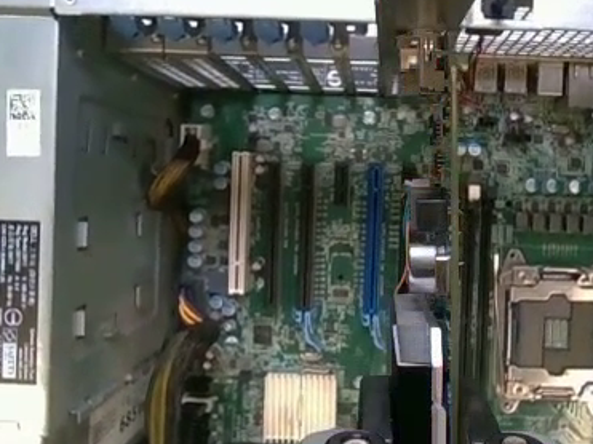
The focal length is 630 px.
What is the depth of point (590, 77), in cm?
35.9
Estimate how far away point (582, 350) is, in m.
0.39
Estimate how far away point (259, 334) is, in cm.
39.1
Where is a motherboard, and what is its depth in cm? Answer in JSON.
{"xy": [296, 253], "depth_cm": 38.9}
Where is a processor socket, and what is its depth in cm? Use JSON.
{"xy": [555, 312], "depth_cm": 38.8}
